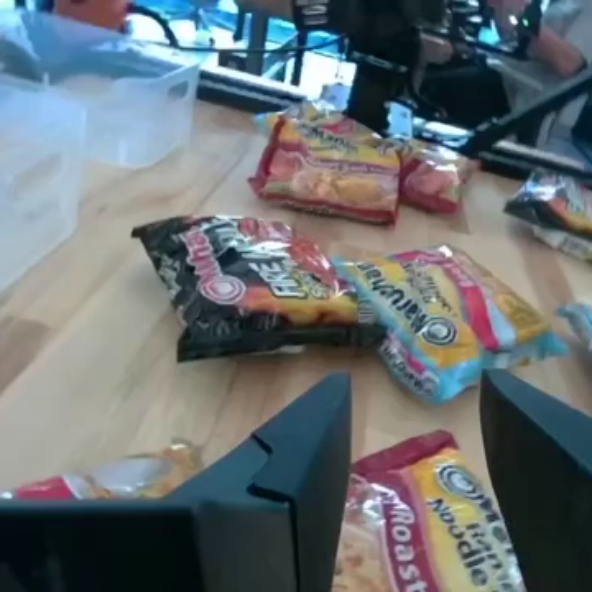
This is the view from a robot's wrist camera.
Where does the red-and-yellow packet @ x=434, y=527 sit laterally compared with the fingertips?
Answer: Right by 17 mm
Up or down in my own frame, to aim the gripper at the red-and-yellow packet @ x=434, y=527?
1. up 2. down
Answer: 2
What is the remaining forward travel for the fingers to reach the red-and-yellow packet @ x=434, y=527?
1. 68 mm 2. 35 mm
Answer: 1
